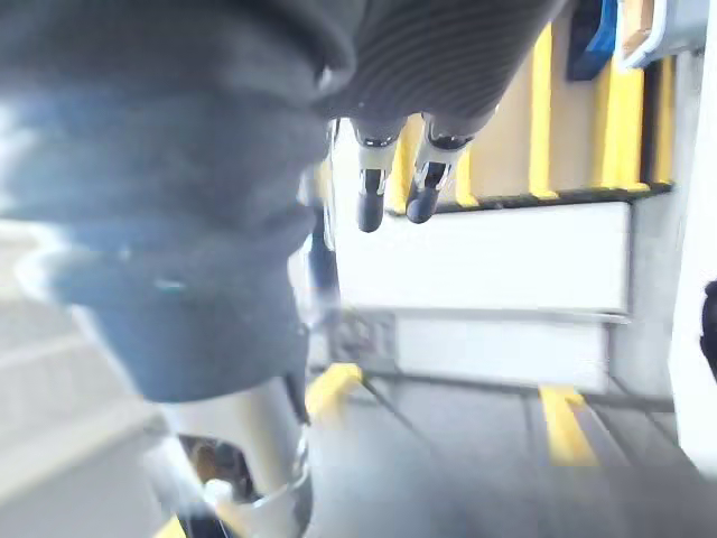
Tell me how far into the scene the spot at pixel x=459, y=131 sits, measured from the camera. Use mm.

Roughly 115 millimetres.

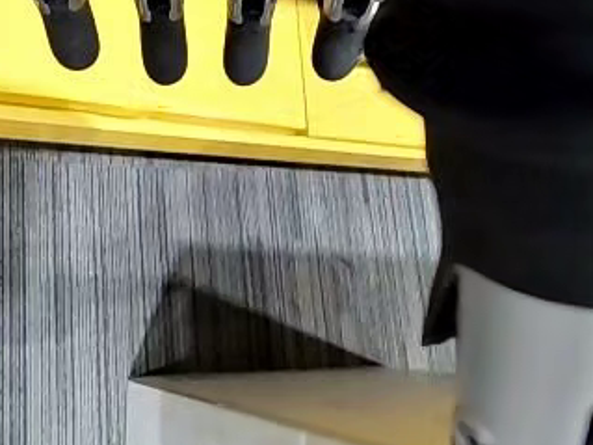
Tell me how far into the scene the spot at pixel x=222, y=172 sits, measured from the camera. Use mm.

Roughly 572 millimetres.

